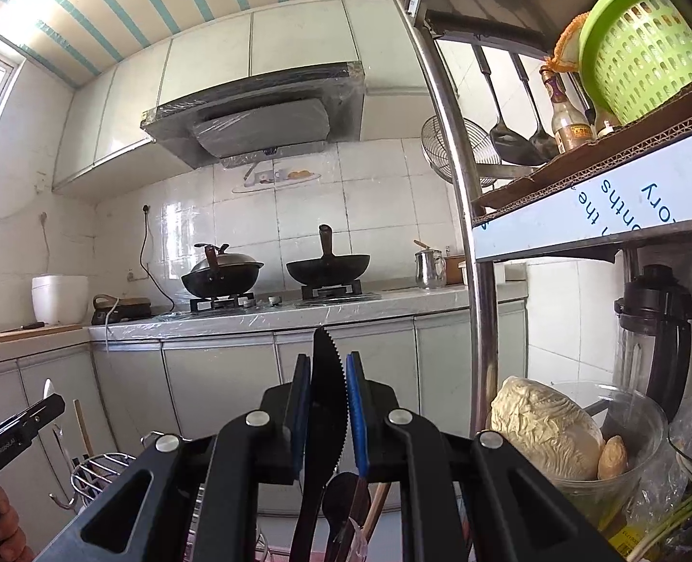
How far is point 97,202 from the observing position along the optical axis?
1.314m

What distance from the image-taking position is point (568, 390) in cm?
58.1

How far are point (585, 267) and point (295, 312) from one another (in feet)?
2.475

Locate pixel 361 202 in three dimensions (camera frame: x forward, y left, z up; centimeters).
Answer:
(136.4, -7.6, 37.1)

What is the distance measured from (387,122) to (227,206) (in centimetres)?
86.9

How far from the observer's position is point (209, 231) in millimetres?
1354

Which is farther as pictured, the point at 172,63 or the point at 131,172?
the point at 131,172

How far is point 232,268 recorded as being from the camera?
98.3cm

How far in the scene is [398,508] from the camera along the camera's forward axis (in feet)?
2.649

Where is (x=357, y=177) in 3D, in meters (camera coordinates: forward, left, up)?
(1.366, -0.060, 0.496)

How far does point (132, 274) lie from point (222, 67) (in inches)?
46.16

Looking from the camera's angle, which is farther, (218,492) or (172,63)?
(172,63)

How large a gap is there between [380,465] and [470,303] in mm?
330

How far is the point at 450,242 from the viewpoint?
1.352 meters

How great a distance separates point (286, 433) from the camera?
0.245 feet

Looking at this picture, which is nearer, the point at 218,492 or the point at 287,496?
the point at 218,492

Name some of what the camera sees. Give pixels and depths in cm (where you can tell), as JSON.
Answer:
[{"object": "black knife", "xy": [327, 394], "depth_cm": 11.5}, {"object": "black spoon", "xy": [344, 500]}]

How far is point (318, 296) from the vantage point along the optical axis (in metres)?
1.085
